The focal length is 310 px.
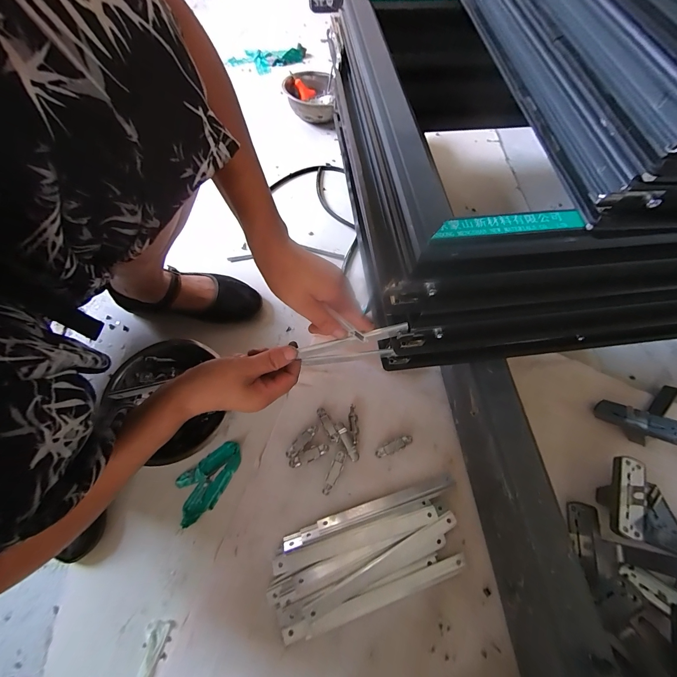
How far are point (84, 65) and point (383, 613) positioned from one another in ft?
1.83

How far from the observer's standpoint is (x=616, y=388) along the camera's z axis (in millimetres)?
514

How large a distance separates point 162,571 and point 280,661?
0.605ft

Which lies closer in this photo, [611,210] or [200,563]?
[611,210]

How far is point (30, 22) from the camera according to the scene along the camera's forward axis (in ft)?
0.46

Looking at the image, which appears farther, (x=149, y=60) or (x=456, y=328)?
(x=456, y=328)

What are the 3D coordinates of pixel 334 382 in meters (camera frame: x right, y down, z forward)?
(-0.006, 0.073, 0.505)

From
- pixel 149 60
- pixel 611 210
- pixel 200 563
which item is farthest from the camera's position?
pixel 200 563

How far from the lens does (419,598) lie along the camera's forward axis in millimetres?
388

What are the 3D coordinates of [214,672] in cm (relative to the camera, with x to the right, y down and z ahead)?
(-14.3, 38.5, 35.6)

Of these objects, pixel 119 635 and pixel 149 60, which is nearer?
pixel 149 60

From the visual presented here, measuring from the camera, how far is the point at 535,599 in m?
0.33

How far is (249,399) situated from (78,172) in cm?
22.0

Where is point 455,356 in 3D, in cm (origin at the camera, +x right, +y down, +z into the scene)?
(15.7, 2.3, 41.3)

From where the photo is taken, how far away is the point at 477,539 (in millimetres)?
419

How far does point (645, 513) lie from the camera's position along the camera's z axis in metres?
0.39

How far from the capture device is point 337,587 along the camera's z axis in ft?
1.26

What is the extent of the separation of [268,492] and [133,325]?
38.6cm

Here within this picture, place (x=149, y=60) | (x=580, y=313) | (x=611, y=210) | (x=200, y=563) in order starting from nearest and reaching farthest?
(x=149, y=60)
(x=611, y=210)
(x=580, y=313)
(x=200, y=563)

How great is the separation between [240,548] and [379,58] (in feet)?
2.17

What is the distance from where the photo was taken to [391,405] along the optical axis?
0.50 meters

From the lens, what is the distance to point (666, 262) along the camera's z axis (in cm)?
30.8

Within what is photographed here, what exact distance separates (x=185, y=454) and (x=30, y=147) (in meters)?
0.36
